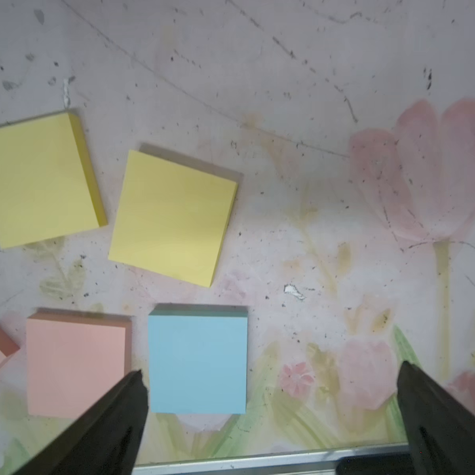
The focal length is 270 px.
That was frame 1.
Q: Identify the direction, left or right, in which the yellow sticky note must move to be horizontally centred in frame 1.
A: Right
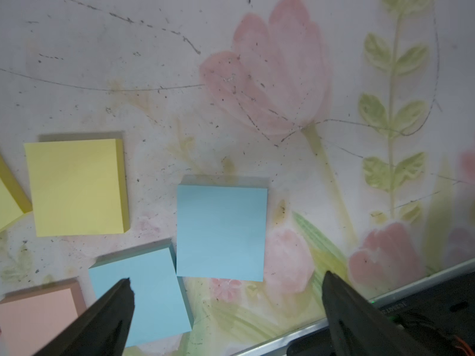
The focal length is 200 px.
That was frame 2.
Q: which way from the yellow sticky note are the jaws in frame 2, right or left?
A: Right
